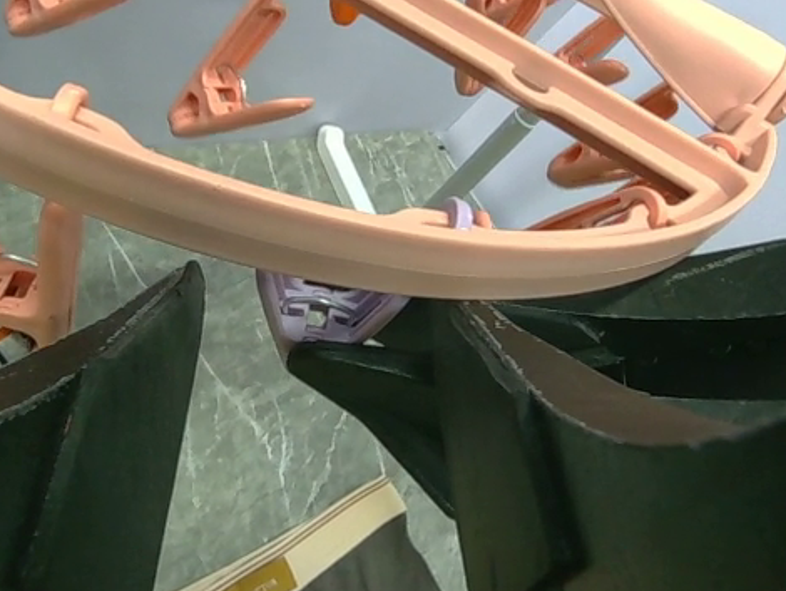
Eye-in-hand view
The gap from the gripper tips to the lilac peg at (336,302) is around 8 millimeters.
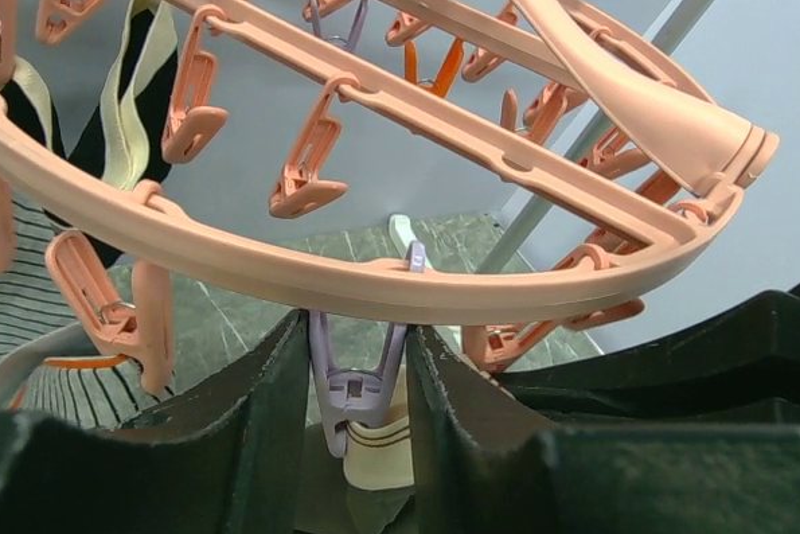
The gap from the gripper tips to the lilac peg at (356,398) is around 23 millimeters.
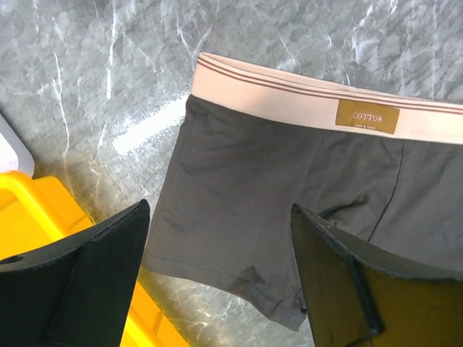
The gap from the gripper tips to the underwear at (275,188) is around 134 millimeters.
